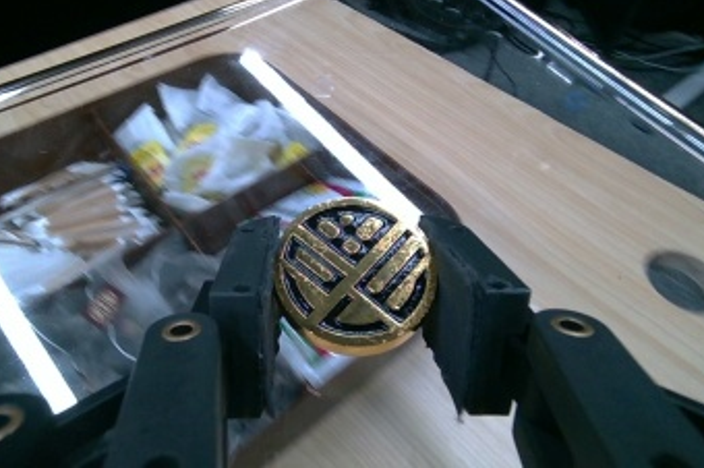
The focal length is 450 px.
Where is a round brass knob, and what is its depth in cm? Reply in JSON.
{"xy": [355, 276], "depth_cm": 9.1}
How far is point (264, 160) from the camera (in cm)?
29.4
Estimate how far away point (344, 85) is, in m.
0.434
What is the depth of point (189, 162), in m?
0.292
